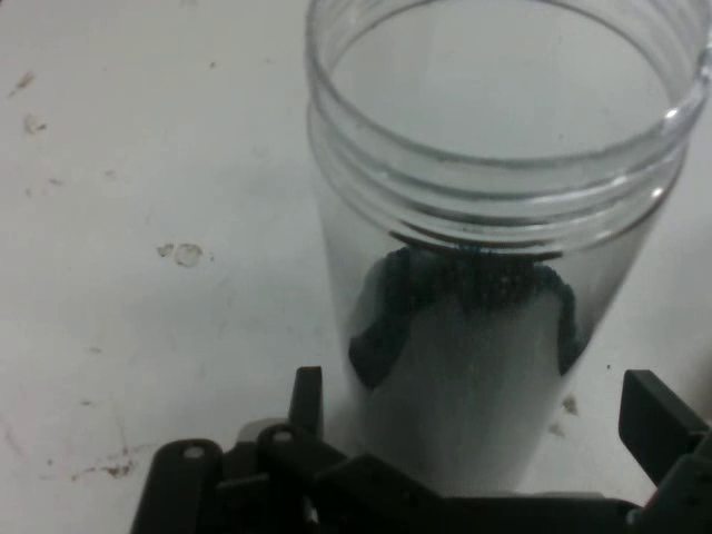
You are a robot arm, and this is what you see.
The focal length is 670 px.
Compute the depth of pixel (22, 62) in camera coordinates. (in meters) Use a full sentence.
Pixel (22, 62) is at a depth of 0.387 meters.

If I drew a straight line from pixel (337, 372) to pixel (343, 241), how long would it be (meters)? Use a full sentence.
Taking depth into account, pixel (337, 372) and pixel (343, 241) are 0.062 meters apart.

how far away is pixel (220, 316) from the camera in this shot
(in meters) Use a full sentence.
From where the picture was taken, pixel (220, 316) is about 0.287 meters away.

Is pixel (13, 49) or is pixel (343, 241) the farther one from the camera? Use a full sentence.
Between pixel (13, 49) and pixel (343, 241), the object deeper in the scene is pixel (13, 49).

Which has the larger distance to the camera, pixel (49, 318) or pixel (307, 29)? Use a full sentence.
In this photo, of pixel (49, 318) and pixel (307, 29), the more distant one is pixel (307, 29).

